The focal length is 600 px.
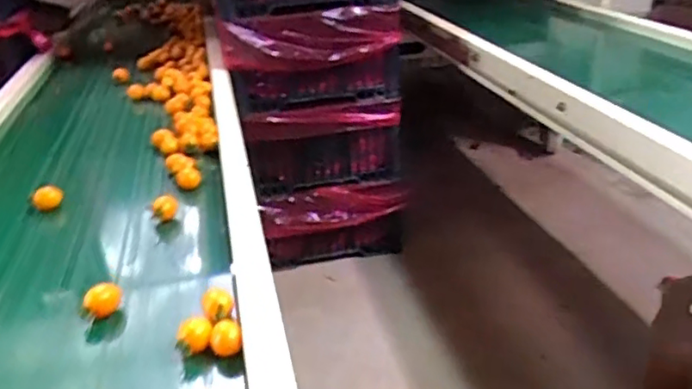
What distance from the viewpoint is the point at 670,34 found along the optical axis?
1.41 m

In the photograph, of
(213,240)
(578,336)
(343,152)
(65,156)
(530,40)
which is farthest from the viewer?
(530,40)

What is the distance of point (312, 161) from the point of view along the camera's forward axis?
4.709 ft

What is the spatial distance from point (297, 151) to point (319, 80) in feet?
0.59

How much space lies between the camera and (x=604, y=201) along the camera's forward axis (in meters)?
1.69

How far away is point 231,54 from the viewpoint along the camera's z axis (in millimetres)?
1289

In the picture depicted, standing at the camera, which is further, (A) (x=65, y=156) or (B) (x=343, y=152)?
(B) (x=343, y=152)

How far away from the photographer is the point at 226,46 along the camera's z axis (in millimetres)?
1282

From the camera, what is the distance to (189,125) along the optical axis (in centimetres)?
101.5

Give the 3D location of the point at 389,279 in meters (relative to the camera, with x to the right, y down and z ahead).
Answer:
(0.110, 0.214, 1.519)

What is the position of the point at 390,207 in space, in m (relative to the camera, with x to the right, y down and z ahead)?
(0.113, 0.034, 1.535)

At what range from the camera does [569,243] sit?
1604 mm

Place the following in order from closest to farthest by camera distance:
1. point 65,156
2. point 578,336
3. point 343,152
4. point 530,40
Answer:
point 65,156
point 578,336
point 343,152
point 530,40

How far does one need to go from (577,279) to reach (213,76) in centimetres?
101.0

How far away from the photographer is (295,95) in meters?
1.35

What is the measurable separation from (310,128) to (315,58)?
0.17 m

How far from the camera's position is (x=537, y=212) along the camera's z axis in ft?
5.67

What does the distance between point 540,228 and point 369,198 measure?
50.2cm

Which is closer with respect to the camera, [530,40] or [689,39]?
[689,39]

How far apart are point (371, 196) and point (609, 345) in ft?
2.07

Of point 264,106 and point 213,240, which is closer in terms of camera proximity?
point 213,240

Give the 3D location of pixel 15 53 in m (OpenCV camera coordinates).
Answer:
(-0.757, -0.322, 1.375)

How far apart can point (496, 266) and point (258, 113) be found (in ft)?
2.30
